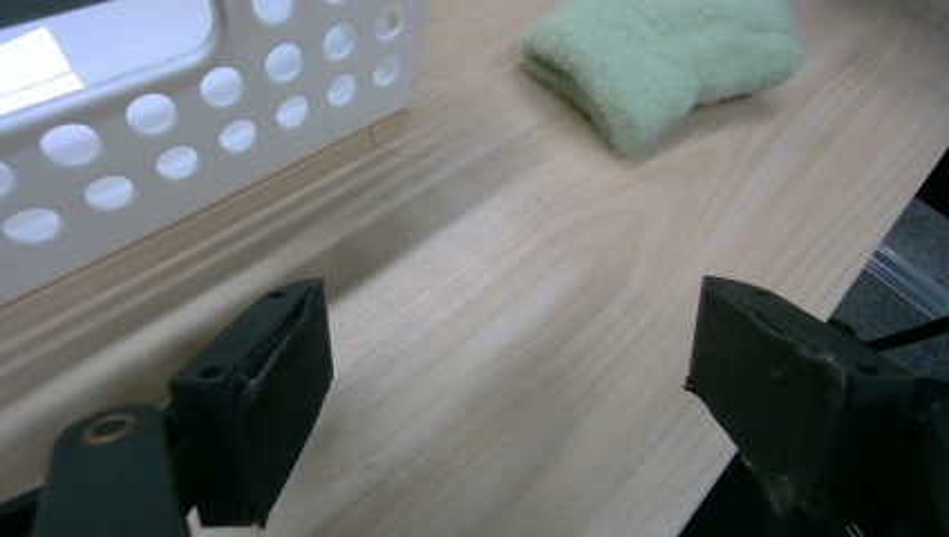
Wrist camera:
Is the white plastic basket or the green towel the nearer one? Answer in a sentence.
Checking the white plastic basket against the green towel, the one with less depth is the white plastic basket.
